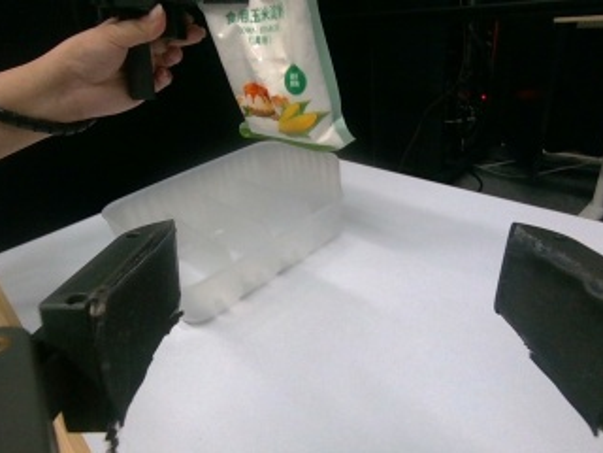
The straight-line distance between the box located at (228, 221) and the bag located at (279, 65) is 7.3 inches.
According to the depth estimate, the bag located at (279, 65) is 14.3 inches from the camera.
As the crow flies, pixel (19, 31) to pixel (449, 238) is 35.4 inches.
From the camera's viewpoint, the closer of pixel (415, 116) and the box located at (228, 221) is the box located at (228, 221).
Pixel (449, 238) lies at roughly 18.0 inches from the camera.
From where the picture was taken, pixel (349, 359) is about 12.9 inches away.
